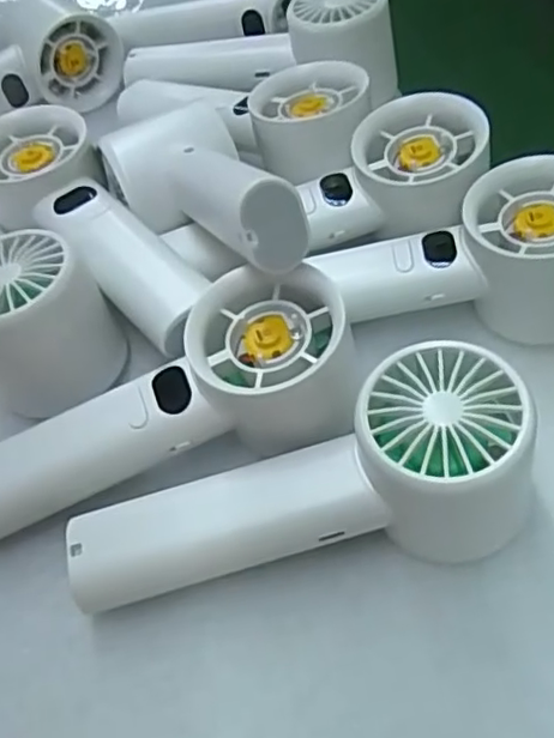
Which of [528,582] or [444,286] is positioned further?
[444,286]

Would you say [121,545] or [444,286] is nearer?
[121,545]

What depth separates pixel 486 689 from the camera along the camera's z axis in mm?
226

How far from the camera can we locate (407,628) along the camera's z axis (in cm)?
24.0

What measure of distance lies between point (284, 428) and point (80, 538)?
0.078 meters

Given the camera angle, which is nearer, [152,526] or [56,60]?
[152,526]

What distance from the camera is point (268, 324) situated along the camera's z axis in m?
0.263

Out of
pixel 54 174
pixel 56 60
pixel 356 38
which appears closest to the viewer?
pixel 54 174

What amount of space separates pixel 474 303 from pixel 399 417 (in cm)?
9.6

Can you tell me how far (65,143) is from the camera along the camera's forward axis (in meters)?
0.352

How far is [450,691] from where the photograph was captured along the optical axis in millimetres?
228

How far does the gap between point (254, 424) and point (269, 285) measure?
53 millimetres

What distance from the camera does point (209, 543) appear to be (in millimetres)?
242

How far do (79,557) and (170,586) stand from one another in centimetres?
3.1

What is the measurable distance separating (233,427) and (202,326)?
3.9 centimetres

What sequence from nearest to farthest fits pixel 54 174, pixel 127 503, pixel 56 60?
pixel 127 503 < pixel 54 174 < pixel 56 60

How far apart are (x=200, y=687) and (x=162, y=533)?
1.95 inches

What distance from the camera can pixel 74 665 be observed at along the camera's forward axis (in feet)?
0.810

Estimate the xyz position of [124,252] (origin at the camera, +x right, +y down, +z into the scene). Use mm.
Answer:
(-63, -48, 301)

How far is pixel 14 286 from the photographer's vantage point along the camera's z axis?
0.910ft

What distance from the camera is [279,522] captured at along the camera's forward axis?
0.793ft

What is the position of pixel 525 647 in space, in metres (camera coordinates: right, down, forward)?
(0.078, 0.087, 0.231)

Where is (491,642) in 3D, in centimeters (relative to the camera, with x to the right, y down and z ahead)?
(6.7, 8.6, 23.4)
